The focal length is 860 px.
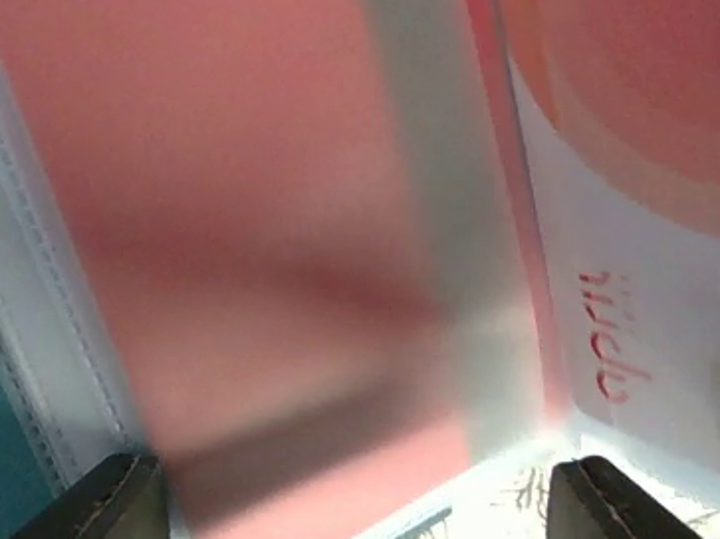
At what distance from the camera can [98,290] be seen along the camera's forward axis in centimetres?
8.4

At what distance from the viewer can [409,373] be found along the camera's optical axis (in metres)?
0.10

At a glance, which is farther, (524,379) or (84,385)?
(524,379)

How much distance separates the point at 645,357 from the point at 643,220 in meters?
0.02

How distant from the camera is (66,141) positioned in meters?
0.08

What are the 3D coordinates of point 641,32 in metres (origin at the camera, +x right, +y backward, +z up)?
(0.028, -0.083, 0.023)

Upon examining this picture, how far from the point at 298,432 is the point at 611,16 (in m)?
0.06

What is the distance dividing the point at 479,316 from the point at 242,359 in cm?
2.9

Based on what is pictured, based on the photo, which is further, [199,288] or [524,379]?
[524,379]

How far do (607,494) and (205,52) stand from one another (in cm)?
5.7

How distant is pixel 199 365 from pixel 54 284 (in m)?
0.02

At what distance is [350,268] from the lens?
0.09 meters

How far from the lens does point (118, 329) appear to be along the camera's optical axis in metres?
0.09

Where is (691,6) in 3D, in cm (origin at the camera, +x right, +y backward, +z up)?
(3.1, -7.9, 2.5)

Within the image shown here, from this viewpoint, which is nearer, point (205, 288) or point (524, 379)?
point (205, 288)

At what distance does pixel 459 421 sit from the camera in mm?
109

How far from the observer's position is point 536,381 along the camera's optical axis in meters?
0.11

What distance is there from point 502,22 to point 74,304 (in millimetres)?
55

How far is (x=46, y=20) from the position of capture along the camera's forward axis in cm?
7.4

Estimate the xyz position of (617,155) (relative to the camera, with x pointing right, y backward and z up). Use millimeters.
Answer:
(28, -92, 12)

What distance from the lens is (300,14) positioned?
0.273 feet
